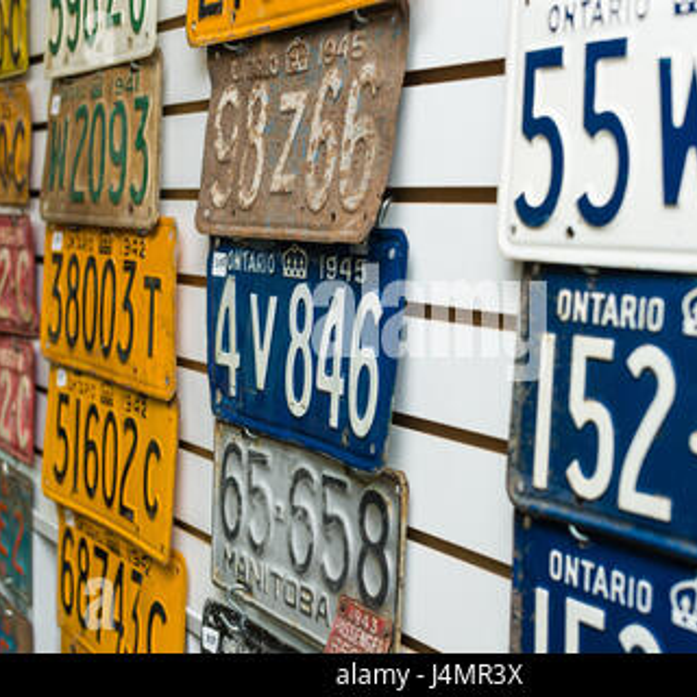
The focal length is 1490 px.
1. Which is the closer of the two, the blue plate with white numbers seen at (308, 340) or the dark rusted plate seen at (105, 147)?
blue plate with white numbers
